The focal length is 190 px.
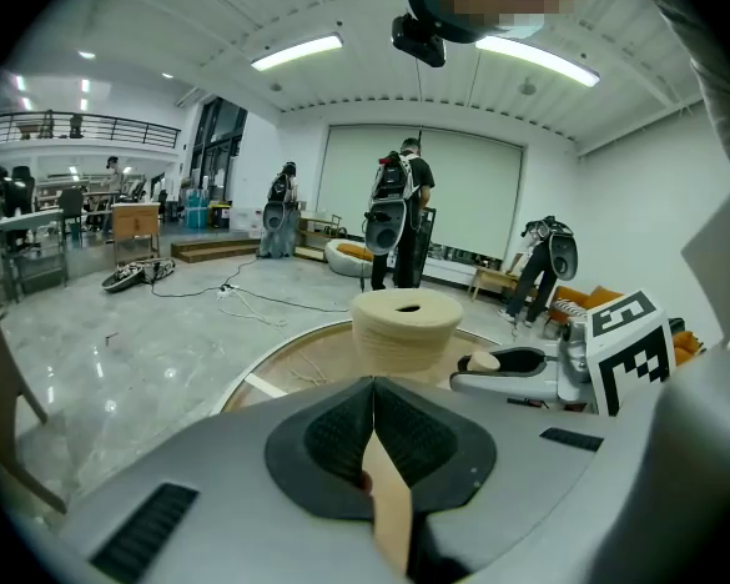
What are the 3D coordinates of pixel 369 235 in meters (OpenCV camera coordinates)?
(0.041, -0.471, 1.508)

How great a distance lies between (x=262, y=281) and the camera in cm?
190.0

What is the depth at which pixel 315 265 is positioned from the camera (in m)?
2.982

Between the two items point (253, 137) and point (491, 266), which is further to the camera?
point (253, 137)

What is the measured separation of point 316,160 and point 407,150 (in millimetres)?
2467

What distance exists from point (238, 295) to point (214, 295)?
231 millimetres

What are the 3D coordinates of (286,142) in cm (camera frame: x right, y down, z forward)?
(-173.5, -326.3, 327.5)

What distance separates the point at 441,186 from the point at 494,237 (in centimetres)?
129.0

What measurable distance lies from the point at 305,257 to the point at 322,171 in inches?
73.83

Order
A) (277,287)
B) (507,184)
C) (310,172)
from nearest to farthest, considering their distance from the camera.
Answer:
(277,287) < (507,184) < (310,172)

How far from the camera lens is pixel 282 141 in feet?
10.778

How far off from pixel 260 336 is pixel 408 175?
161.4cm

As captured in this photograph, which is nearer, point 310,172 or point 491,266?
point 491,266

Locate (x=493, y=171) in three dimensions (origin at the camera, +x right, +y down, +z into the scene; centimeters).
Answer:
(219.5, -206.1, 248.2)

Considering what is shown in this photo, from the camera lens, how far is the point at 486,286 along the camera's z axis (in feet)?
9.333

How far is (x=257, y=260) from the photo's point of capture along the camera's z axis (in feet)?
8.962

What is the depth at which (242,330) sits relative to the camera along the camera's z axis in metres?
1.066

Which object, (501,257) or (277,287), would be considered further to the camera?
(501,257)

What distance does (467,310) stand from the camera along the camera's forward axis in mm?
2106

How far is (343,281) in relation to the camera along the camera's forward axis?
2.398 m

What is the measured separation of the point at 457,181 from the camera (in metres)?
2.743

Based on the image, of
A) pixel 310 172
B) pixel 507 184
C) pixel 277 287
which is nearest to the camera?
pixel 277 287

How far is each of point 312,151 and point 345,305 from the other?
342.0 cm
